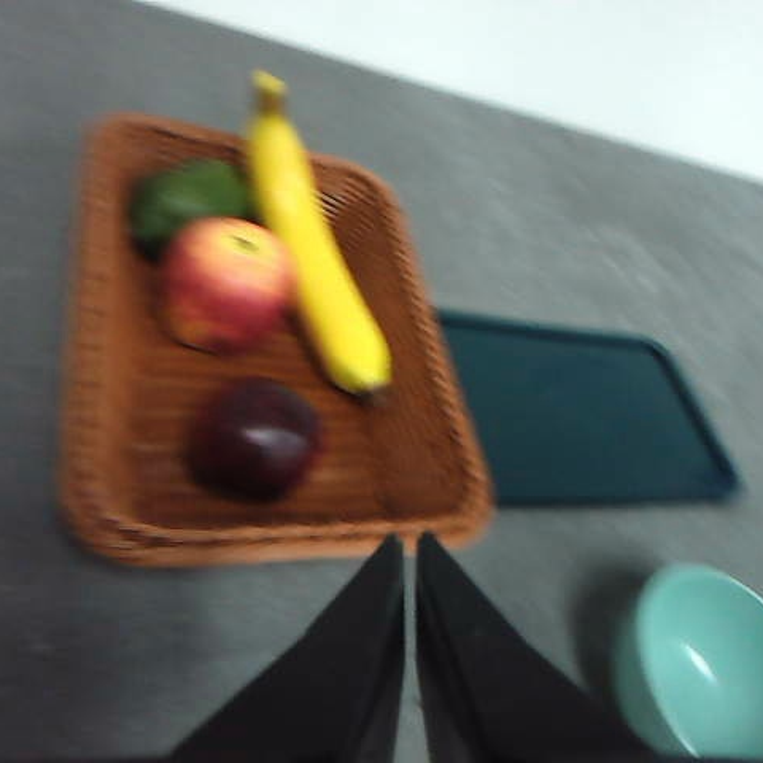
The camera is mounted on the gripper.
How far to the side of the end effector does the plum lie?
0.069 m to the left

Compute the up-down displacement of the green fruit near (185,197) from the gripper's pointing axis in the tool frame.
0.026 m up

how far to the banana from the fingertips
0.326 m

If the hand keeps moving straight where it points, how far until the fingertips are level with the red-yellow fruit near (221,285)?
0.255 m

From the wrist camera view, is the green fruit near (185,197) on the gripper's left side? Yes or no?
yes

